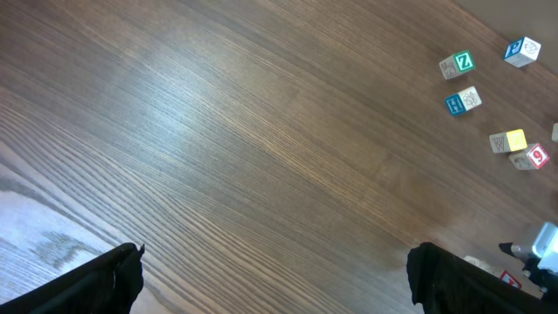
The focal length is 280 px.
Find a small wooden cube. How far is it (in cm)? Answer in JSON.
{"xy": [529, 160], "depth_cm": 42.6}
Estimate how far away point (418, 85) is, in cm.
44.5
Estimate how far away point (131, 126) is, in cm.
38.0
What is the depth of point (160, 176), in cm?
37.8
